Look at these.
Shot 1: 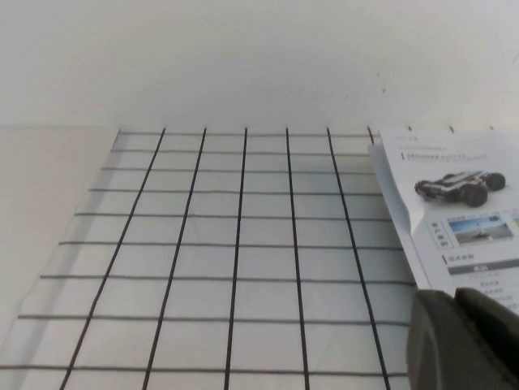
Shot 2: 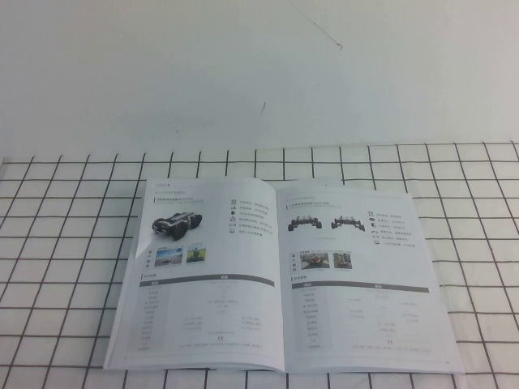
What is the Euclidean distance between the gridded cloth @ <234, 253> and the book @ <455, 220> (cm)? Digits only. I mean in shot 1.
17.8

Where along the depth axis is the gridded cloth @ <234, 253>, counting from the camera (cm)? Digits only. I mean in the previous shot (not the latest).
40.5

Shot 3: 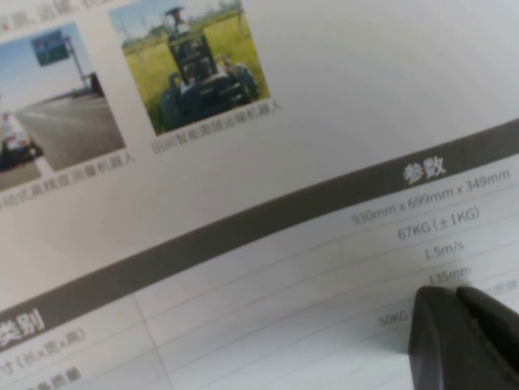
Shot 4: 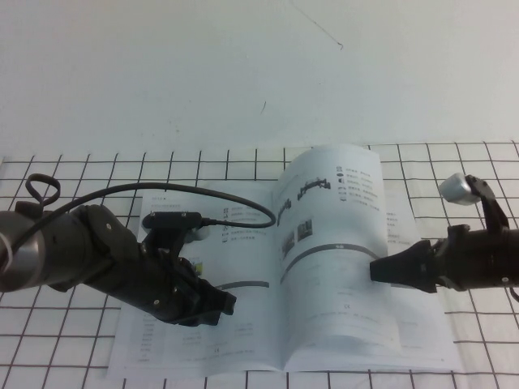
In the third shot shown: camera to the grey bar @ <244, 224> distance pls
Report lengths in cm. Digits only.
10.1

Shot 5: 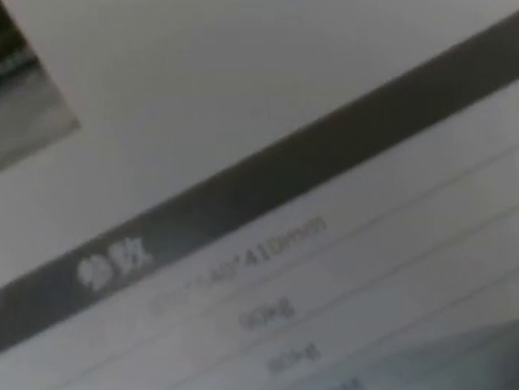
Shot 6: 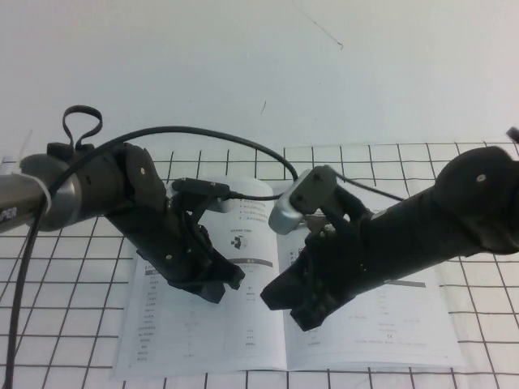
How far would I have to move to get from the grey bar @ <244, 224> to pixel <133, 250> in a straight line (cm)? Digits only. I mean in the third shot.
2.3

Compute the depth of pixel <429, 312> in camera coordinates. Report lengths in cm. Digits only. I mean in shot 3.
10.1

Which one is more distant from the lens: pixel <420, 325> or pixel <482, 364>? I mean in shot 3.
pixel <420, 325>

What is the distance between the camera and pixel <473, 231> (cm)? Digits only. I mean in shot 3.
10.9

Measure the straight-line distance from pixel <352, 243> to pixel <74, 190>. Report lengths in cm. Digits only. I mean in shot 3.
5.8

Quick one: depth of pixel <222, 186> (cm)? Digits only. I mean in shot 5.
10.0

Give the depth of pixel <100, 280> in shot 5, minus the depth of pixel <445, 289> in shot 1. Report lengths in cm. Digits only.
-23.8

